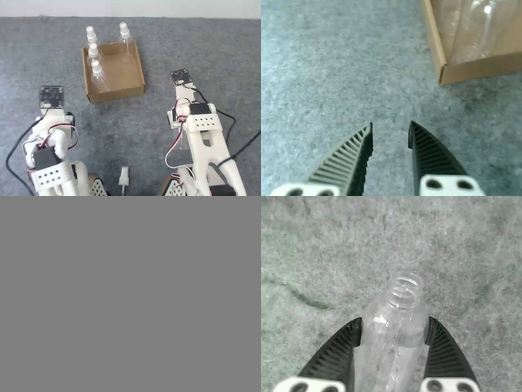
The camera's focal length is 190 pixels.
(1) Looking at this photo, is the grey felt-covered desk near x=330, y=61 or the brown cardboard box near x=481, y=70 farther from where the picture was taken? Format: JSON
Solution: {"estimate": "grey felt-covered desk"}
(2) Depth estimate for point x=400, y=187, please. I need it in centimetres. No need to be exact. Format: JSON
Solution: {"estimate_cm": 19}
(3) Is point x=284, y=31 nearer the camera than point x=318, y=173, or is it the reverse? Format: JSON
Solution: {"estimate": "point x=318, y=173"}
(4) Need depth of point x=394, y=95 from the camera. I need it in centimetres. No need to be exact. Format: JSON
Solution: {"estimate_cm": 21}
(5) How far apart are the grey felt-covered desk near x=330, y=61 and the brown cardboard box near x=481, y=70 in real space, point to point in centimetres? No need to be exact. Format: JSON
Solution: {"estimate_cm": 17}
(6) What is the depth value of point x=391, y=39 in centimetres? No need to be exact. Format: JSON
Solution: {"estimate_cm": 22}
